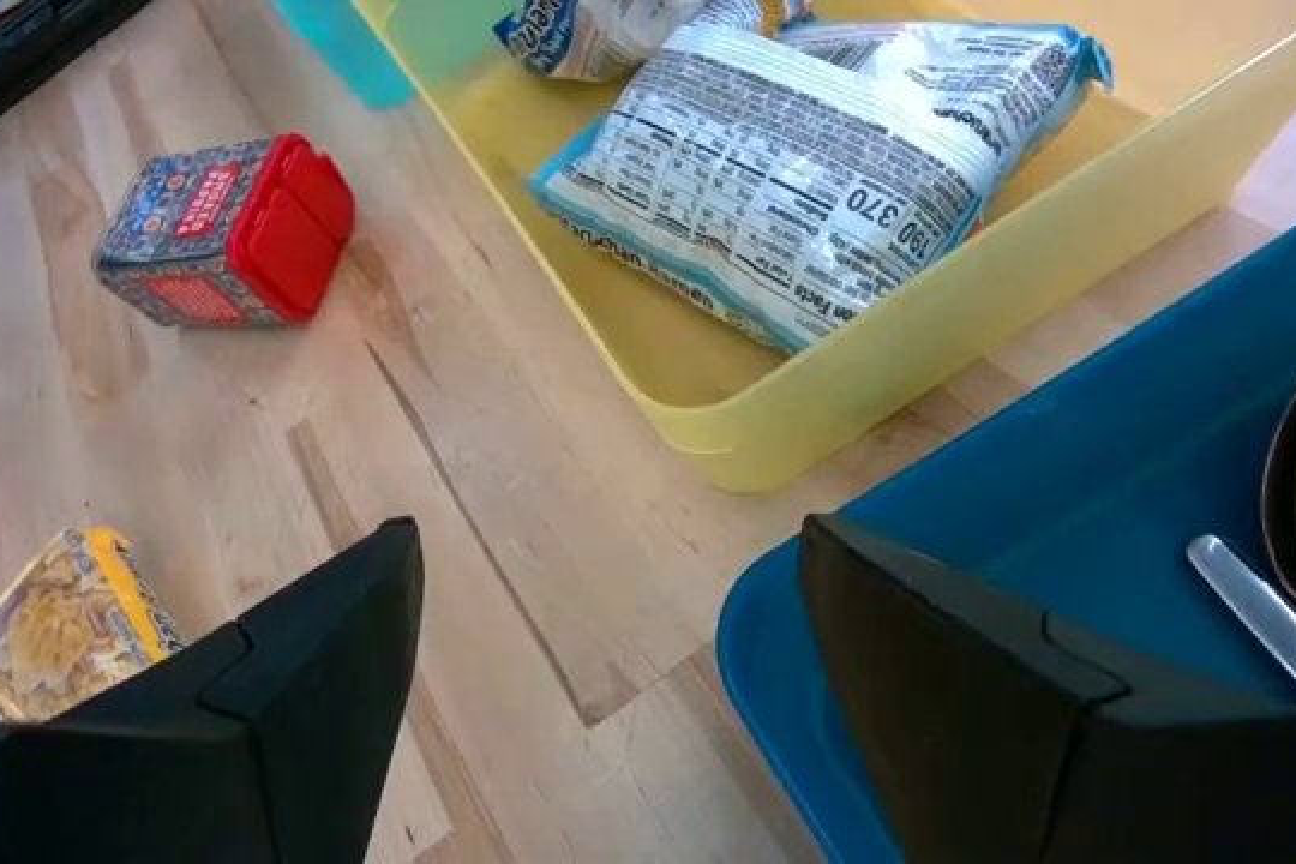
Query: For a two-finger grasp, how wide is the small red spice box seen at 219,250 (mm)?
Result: 96 mm
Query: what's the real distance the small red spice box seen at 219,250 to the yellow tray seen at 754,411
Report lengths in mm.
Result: 210 mm
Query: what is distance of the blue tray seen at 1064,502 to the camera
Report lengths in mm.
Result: 178 mm
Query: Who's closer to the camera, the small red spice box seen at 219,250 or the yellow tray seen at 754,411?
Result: the yellow tray
